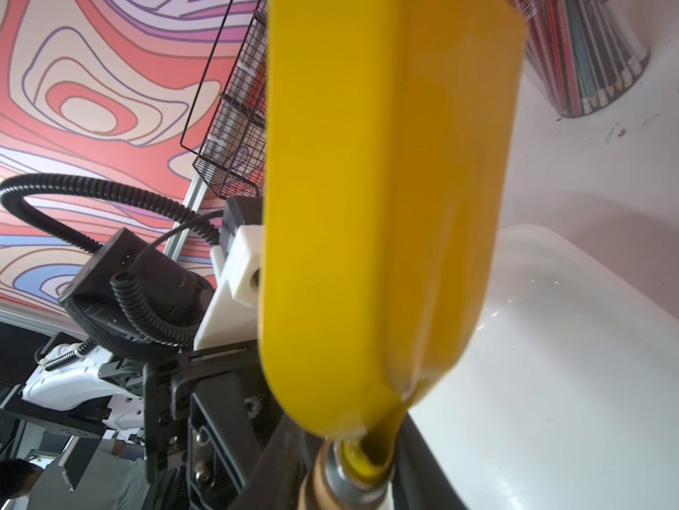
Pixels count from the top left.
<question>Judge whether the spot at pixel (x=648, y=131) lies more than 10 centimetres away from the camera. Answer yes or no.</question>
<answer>Yes</answer>
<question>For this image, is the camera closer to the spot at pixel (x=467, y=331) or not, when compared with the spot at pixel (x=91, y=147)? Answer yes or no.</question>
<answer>Yes</answer>
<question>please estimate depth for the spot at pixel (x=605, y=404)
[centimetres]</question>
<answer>21.3 centimetres</answer>
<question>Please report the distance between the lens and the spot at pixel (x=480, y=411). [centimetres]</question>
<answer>29.0 centimetres</answer>
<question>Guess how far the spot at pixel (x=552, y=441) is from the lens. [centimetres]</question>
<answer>23.1 centimetres</answer>
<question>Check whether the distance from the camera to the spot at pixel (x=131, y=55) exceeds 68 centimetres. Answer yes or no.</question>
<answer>No</answer>
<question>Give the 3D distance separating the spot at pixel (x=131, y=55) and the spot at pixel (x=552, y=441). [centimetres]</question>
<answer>73.3 centimetres</answer>
